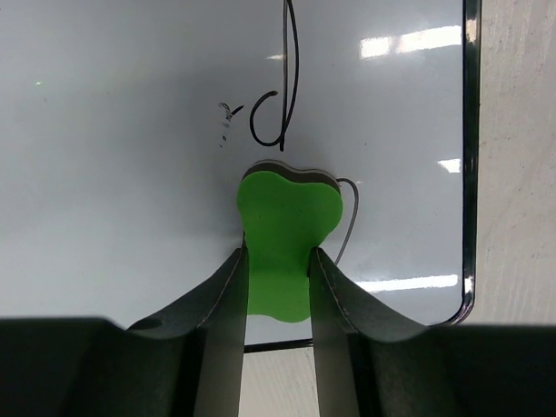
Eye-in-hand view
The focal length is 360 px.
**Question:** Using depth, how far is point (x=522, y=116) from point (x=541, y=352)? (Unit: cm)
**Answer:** 12.8

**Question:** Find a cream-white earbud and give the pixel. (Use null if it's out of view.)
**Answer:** null

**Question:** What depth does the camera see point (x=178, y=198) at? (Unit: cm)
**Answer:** 15.7

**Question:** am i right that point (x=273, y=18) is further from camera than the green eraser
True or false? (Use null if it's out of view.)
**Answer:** False.

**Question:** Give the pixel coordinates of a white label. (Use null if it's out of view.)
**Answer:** null

